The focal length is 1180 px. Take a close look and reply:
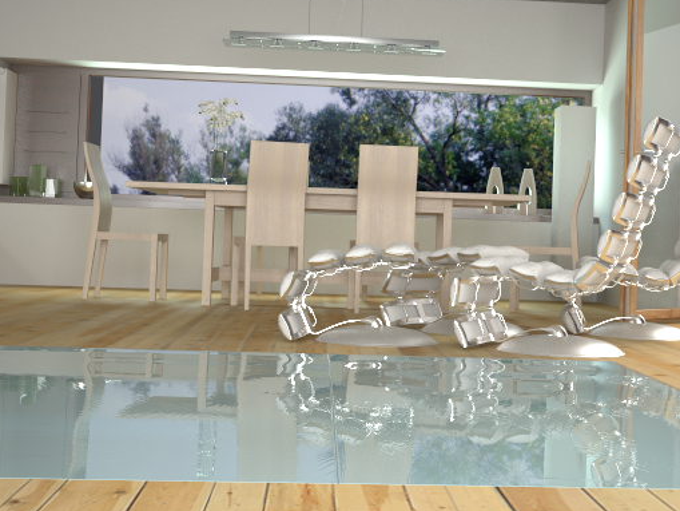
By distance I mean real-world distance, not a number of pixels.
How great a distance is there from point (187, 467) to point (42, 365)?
1.77 m

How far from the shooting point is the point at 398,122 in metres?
9.98

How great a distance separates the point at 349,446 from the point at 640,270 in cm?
390

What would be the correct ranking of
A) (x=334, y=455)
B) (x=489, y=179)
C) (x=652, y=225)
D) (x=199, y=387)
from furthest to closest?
(x=489, y=179), (x=652, y=225), (x=199, y=387), (x=334, y=455)

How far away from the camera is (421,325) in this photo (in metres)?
6.28

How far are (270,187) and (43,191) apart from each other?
3.08 meters

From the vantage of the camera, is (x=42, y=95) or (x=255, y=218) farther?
(x=42, y=95)

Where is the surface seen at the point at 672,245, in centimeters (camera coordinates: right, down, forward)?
(202, -6, 708)

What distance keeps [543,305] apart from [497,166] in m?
1.70

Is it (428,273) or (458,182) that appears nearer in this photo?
(428,273)

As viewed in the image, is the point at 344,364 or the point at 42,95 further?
the point at 42,95

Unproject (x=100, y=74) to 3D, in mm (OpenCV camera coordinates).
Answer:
(-1972, -1501, 9906)

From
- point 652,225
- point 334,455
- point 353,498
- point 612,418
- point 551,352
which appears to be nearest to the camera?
point 353,498

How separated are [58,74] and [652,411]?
761cm

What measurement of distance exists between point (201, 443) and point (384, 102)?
301 inches

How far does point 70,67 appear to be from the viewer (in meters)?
9.90

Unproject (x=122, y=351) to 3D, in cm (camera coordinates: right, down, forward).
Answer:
(-80, 35, 449)

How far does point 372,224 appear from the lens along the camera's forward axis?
23.6ft

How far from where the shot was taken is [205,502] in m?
2.01

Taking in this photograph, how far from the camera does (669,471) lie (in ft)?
7.74

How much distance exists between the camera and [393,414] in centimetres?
306

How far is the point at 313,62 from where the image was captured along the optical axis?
31.3 feet

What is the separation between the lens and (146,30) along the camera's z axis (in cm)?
951
